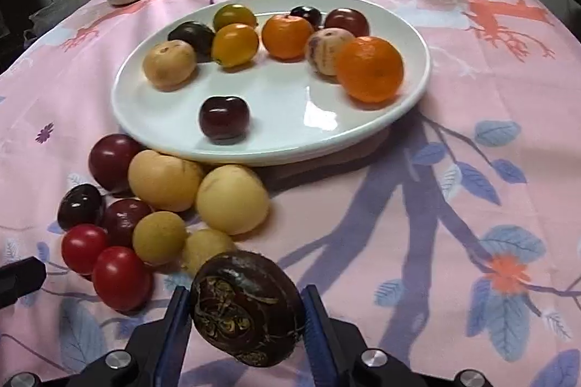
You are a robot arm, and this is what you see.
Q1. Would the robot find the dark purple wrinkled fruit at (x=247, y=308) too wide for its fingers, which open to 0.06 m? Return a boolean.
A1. false

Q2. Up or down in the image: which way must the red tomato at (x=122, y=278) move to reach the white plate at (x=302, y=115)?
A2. up

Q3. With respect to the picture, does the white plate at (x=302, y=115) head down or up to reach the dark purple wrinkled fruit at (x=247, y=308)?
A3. down

